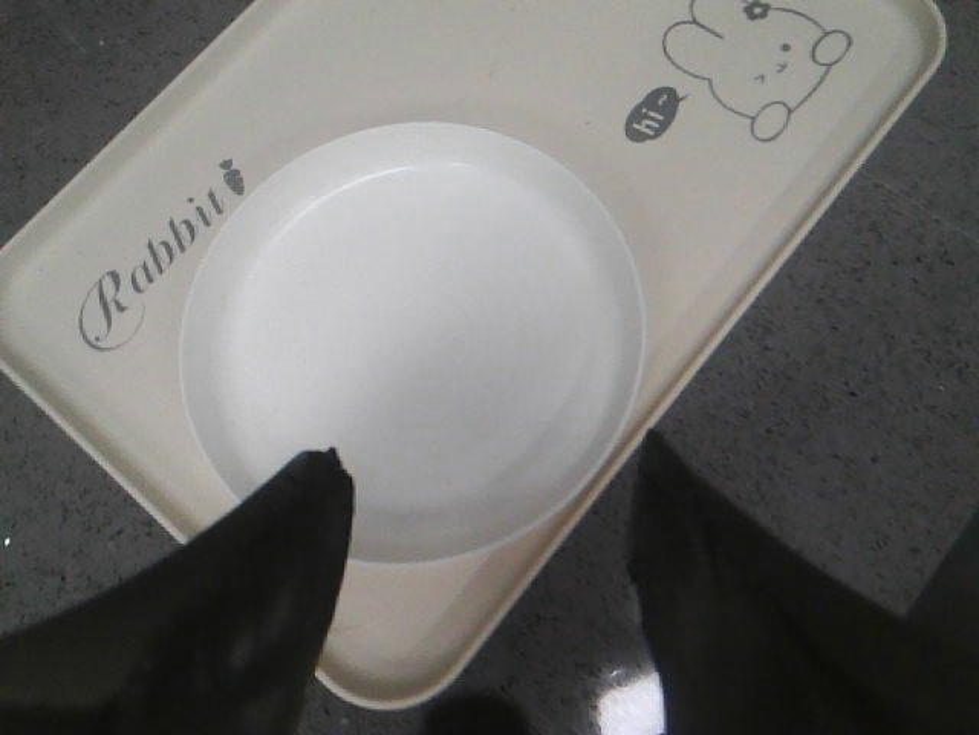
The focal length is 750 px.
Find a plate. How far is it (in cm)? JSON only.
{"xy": [412, 329], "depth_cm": 31.2}
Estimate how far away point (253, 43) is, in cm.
36.2
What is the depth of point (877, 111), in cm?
32.7
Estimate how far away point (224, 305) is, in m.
0.313
